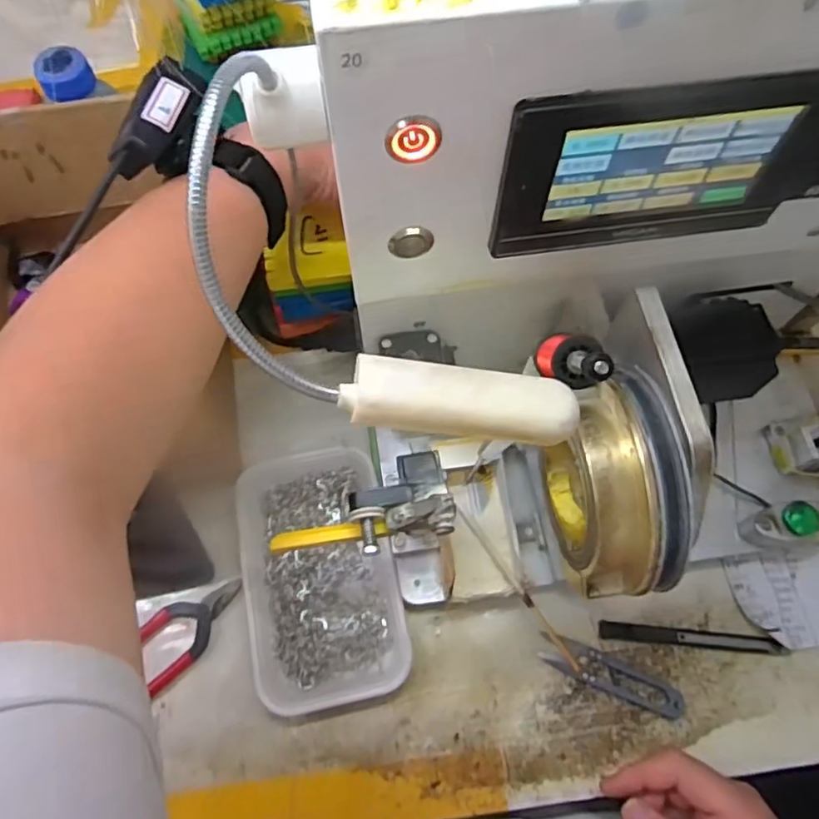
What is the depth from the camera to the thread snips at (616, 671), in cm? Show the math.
Edges: (542, 653), (681, 716)
Real size across the line of sight ~ 10.5 cm
Size in pixels = sqrt((681 - 542)**2 + (716 - 653)**2) = 153 px
Focal length ~ 610 px
Distance from the camera = focal length * real size / size in pixels = 610 * 10.5 / 153 = 41.9 cm
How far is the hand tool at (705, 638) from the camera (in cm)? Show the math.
Edges: (598, 629), (783, 646)
Real size across the line of sight ~ 13.1 cm
Size in pixels = sqrt((783 - 598)**2 + (646 - 629)**2) = 186 px
Distance from the camera = focal length * real size / size in pixels = 610 * 13.1 / 186 = 43.0 cm
